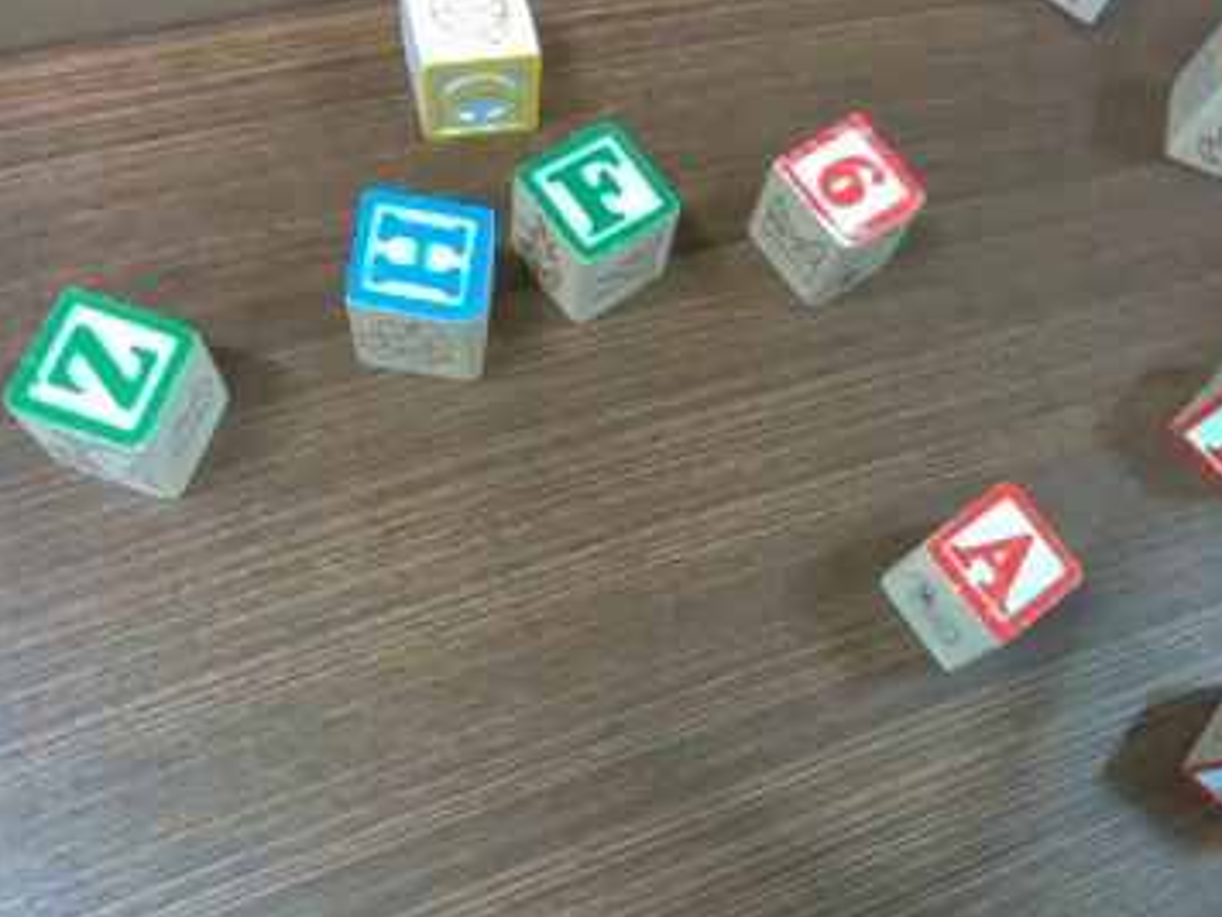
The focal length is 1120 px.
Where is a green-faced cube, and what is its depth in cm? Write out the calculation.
Position in the image: (595, 200)
Edge pixels: (546, 154), (641, 285)
Apparent span = sqrt((641 - 546)^2 + (285 - 154)^2) = 162 px
Actual span: about 3.8 cm
Distance = focal length * actual span / apparent span = 1120 * 3.8 / 162 = 26.3 cm
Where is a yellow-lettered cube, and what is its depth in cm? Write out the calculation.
Position in the image: (482, 108)
Edge pixels: (410, 65), (540, 65)
Apparent span = 540 - 410 = 130 px
Actual span: about 3.2 cm
Distance = focal length * actual span / apparent span = 1120 * 3.2 / 130 = 27.6 cm
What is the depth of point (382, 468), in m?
0.27
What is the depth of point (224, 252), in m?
0.28
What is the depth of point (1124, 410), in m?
0.31
